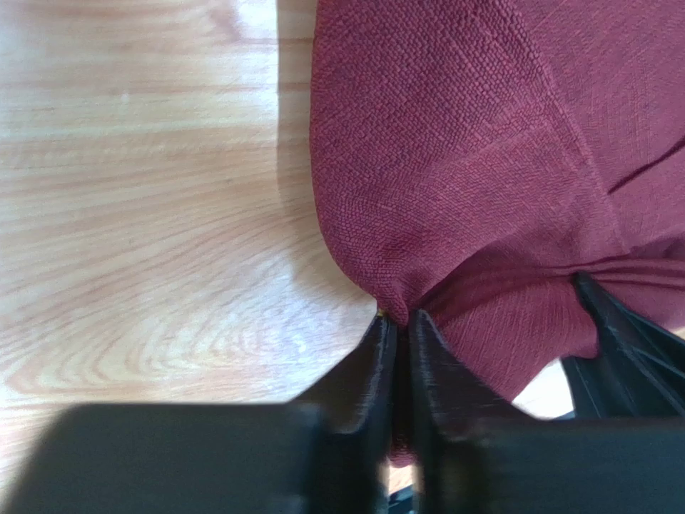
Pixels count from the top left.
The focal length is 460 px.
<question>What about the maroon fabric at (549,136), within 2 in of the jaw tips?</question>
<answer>no</answer>
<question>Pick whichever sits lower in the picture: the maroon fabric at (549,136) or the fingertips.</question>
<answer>the fingertips</answer>
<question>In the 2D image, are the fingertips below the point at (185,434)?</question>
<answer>no</answer>
